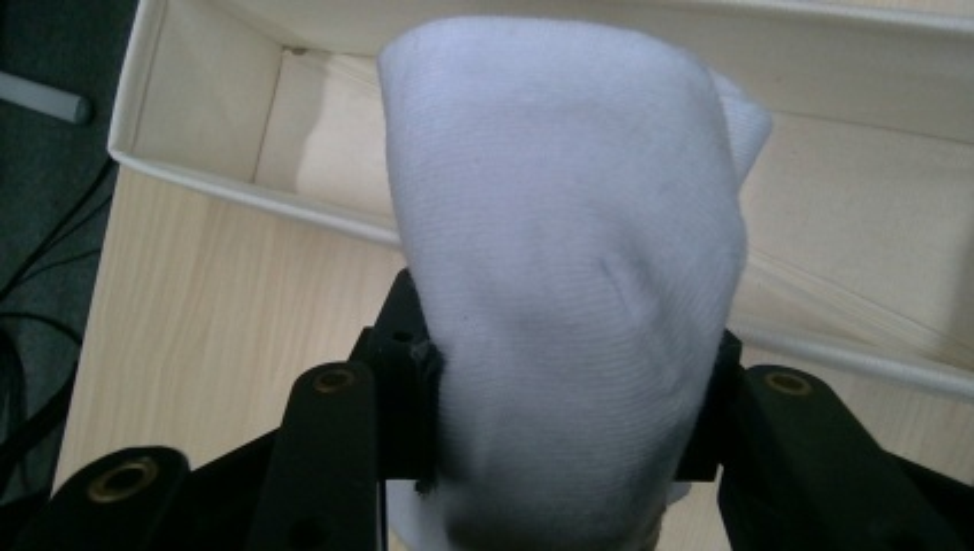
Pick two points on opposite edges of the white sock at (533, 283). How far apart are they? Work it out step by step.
True size: about 5.0 cm
Endpoints: (416, 283), (736, 283)
Size in pixels = 736 - 416 = 320 px
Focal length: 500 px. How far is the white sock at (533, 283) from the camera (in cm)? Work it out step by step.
Depth = focal length * true size / size in pixels = 500 * 5.0 / 320 = 7.8 cm
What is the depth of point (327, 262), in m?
0.322
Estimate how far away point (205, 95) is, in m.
0.273
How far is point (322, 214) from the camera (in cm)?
20.4
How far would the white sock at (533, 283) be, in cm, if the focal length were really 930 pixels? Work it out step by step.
Depth = focal length * true size / size in pixels = 930 * 5.0 / 320 = 14.5 cm
